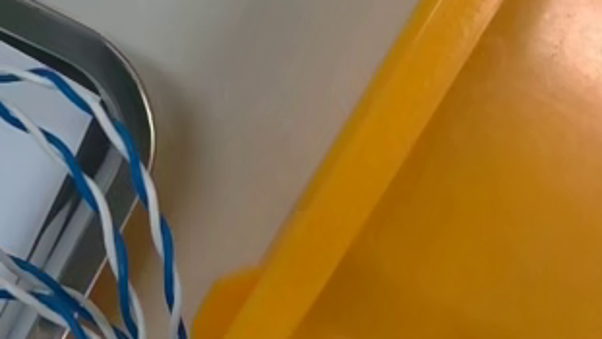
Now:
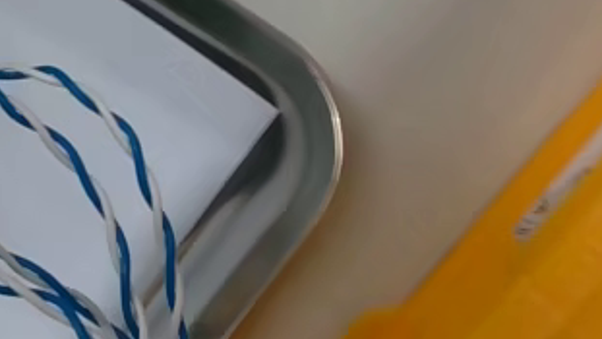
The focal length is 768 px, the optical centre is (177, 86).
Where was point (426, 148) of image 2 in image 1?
[254, 119]
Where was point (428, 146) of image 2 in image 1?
[255, 117]
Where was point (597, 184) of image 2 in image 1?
[356, 126]
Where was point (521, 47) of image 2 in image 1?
[323, 16]
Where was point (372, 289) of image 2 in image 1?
[226, 256]
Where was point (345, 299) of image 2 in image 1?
[203, 269]
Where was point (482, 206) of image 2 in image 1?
[314, 167]
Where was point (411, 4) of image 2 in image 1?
out of view
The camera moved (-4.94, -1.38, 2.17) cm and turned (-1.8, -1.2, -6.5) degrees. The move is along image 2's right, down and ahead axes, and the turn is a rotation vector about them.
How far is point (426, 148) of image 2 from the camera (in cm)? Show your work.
In image 1: (254, 119)
Lens distortion: small
With the camera's turn undone = (254, 119) rotated by (1.8, 1.2, 6.5) degrees = (267, 104)
Parallax in x = 267 - 426 = -159 px
Pixels from centre = 267 - 177 = 90 px
Depth = (focal length × move right - pixels from centre × move ahead) / parallax = (768 × (-4.94) - 90 × 2.17) / (-159) = (-3793.92 - 195.3) / (-159) = -3989.22 / (-159) = 25.1 cm
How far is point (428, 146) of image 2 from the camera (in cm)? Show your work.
In image 1: (255, 117)
Lens distortion: small
With the camera's turn undone = (255, 117) rotated by (1.8, 1.2, 6.5) degrees = (269, 103)
Parallax in x = 269 - 428 = -159 px
Pixels from centre = 269 - 177 = 92 px
Depth = (focal length × move right - pixels from centre × move ahead) / parallax = (768 × (-4.94) - 92 × 2.17) / (-159) = (-3793.92 - 199.64) / (-159) = -3993.56 / (-159) = 25.1 cm
